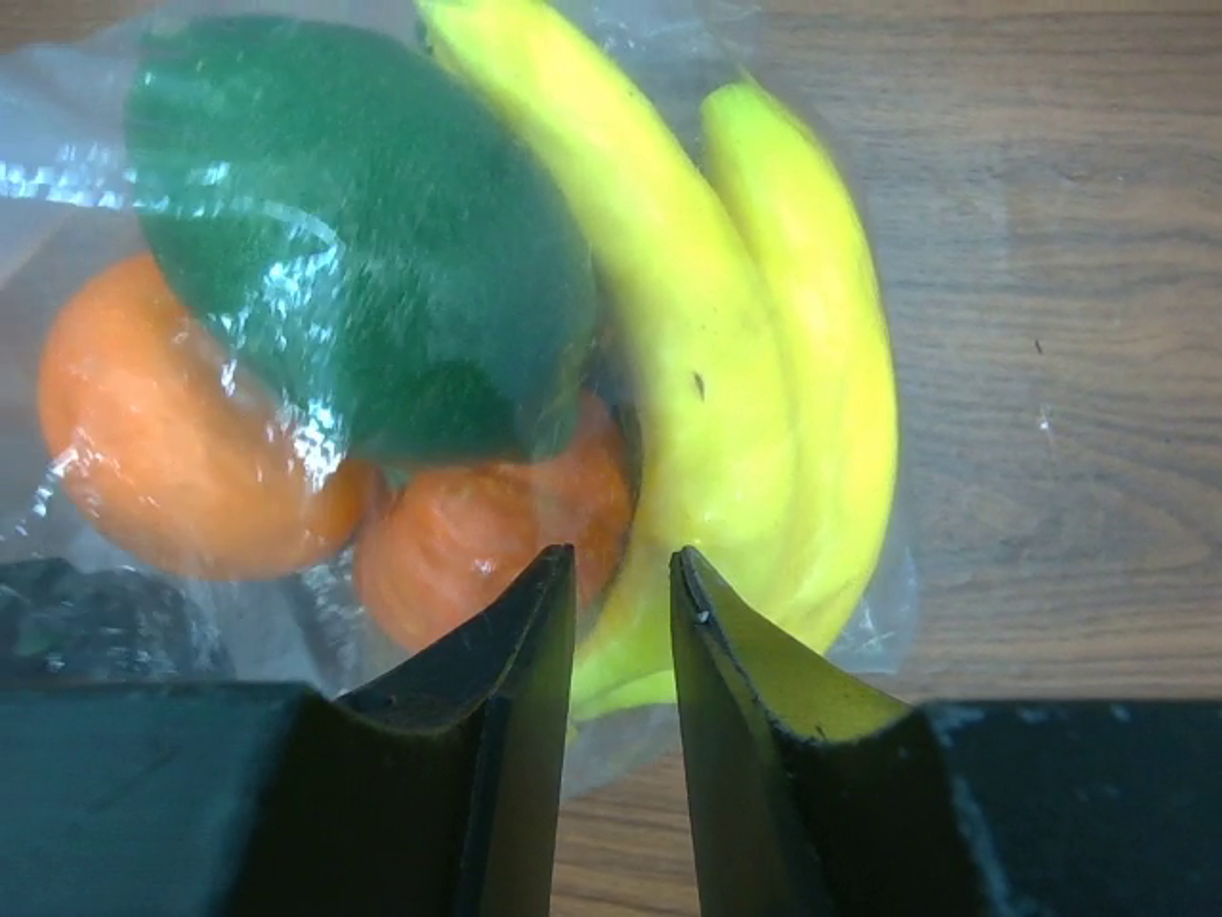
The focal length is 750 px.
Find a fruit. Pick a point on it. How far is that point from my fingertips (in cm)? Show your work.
Where the fingertips would meet: pixel (619, 561), depth ≈ 14.9 cm
Fruit: pixel (340, 211), depth ≈ 12.0 cm
Forward = object depth − fingertip depth = 12.0 − 14.9 = -2.9 cm
Right of the fingertips ≈ -4.5 cm
Down from the fingertips ≈ -6.0 cm
Straight-line distance = √(forward² + right² + down²) = √((-2.9)² + (-4.5)² + (-6.0)²) = 8.0 cm
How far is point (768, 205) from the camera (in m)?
0.167
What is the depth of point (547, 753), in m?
0.103
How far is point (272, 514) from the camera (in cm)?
16.0
